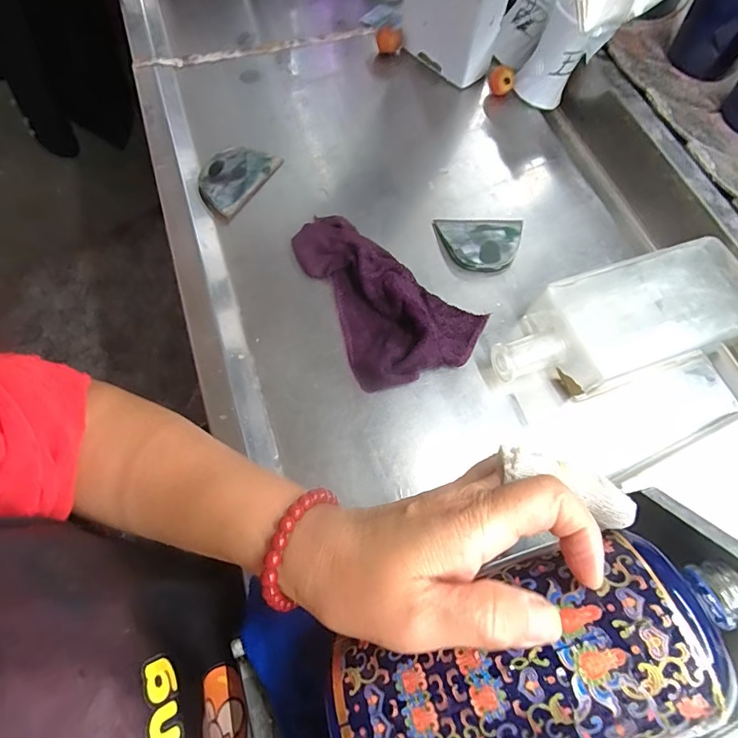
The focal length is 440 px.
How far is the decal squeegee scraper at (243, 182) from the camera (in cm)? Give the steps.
Opposite edges: (271, 154), (214, 215)
Real size ≈ 8.2 cm
Size in pixels = √((271 − 214)² + (215 − 154)²) = 83 px
Depth = focal length × real size ÷ size in pixels = 440 × 8.2 ÷ 83 = 43.5 cm
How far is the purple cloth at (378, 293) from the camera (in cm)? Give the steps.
Opposite edges: (292, 240), (469, 359)
Real size ≈ 18.4 cm
Size in pixels = √((469 − 292)² + (359 − 240)²) = 213 px
Depth = focal length × real size ÷ size in pixels = 440 × 18.4 ÷ 213 = 38.0 cm
